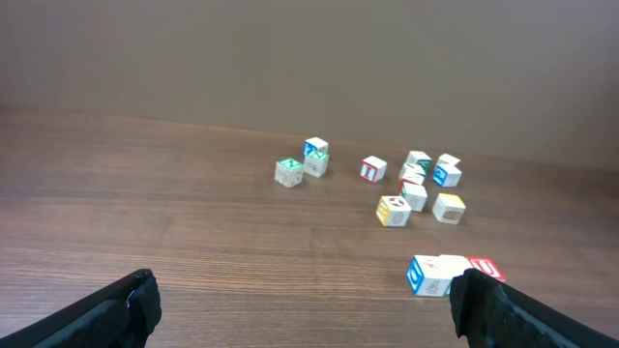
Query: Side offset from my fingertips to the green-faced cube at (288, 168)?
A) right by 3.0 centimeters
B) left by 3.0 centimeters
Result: B)
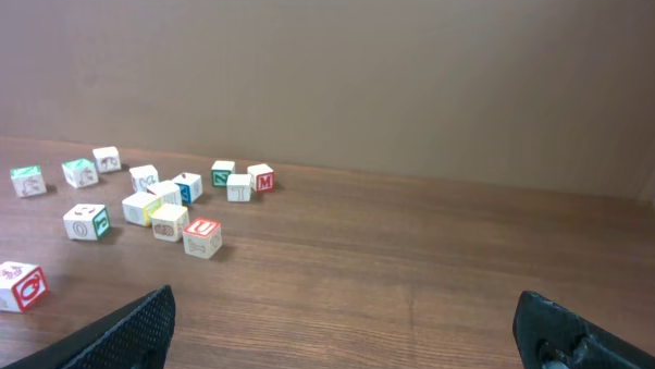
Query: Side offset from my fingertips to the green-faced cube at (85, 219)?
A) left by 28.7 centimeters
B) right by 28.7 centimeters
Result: A)
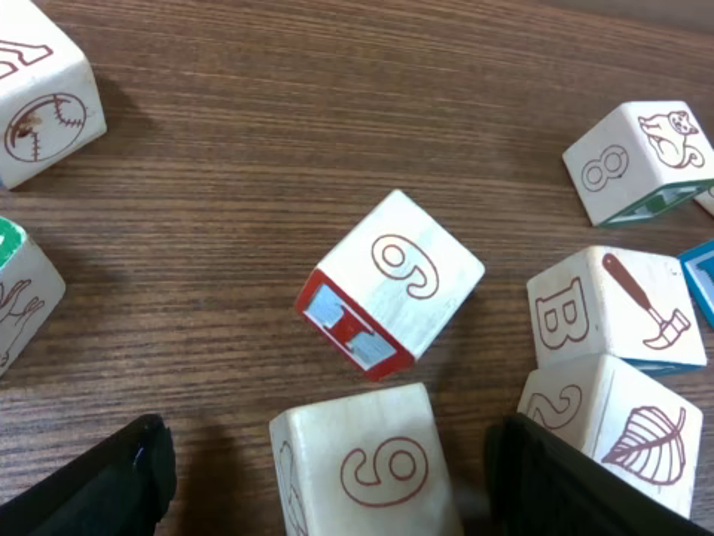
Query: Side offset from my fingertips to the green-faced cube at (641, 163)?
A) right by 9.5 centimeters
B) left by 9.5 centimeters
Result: A)
